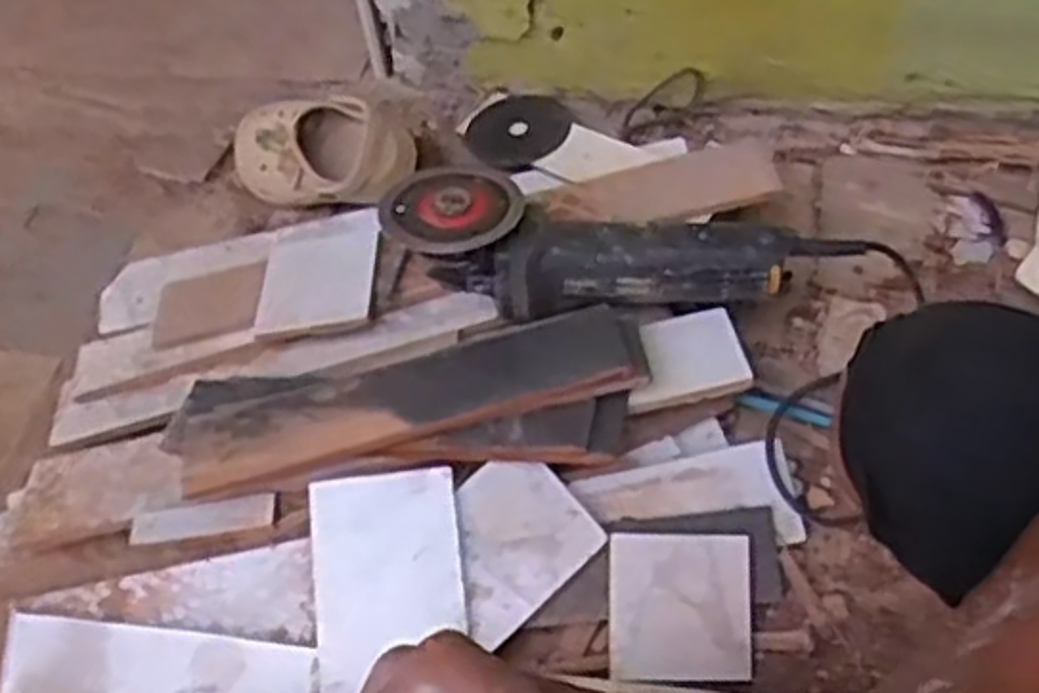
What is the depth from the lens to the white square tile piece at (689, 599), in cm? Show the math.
Opposite edges: (680, 533), (680, 684)
Real span across the line of sight: about 9.8 cm
Apparent span = 684 - 533 = 151 px
Focal length: about 1110 px
Depth = focal length * real span / apparent span = 1110 * 9.8 / 151 = 72.0 cm
